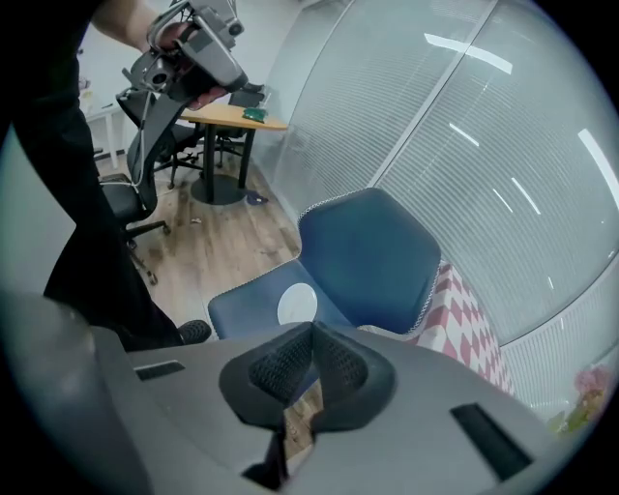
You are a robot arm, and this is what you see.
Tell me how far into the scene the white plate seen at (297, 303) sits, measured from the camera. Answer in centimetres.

49.7

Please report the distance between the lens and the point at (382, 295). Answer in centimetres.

41.5

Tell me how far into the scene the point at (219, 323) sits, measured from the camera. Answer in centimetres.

37.6

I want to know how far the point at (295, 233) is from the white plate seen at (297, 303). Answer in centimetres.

103.3

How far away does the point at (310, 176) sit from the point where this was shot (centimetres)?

115.2

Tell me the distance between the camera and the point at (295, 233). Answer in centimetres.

146.0

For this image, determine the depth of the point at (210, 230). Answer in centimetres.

104.6

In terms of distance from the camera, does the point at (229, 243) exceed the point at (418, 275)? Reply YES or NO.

YES.

